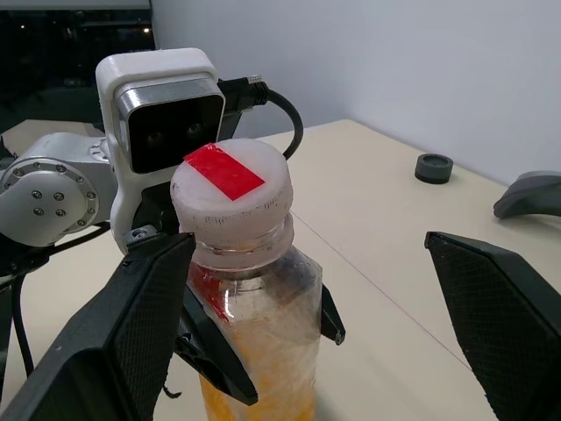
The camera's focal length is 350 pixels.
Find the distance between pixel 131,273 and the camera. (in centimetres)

7.0 centimetres.

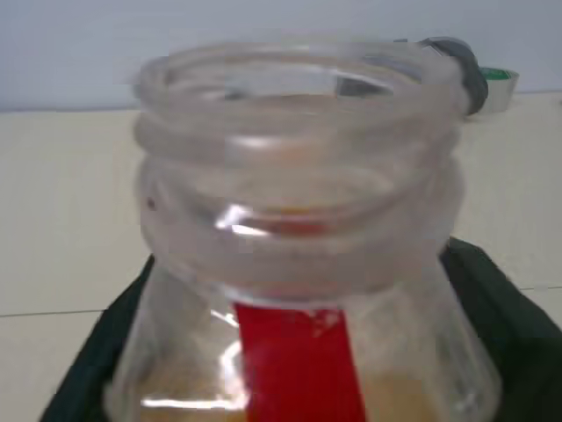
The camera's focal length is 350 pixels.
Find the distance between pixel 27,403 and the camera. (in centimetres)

15.4 centimetres.

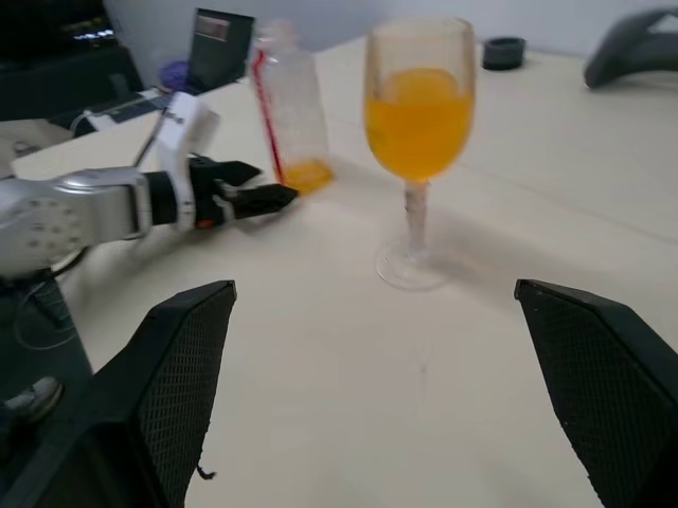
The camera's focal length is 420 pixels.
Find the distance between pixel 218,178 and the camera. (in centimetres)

38.9 centimetres.

